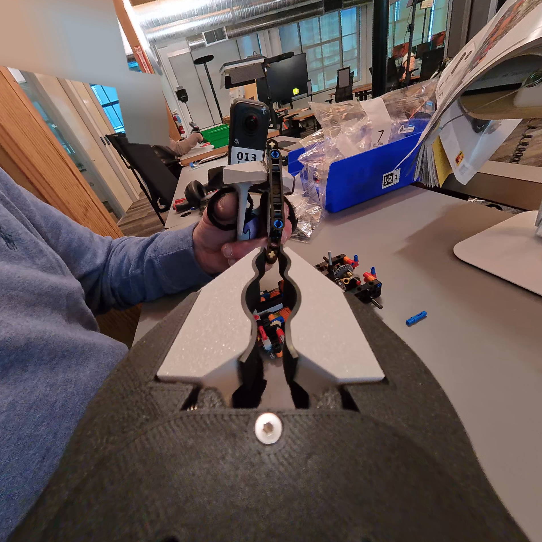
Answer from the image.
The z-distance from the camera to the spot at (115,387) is 6.1 cm.
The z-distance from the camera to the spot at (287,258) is 11.6 cm.
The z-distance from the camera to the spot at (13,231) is 22.3 cm.
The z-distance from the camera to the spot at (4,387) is 15.5 cm.
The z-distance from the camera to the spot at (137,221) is 359.0 cm.
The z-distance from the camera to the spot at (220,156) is 155.3 cm.
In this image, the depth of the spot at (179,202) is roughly 76.9 cm.
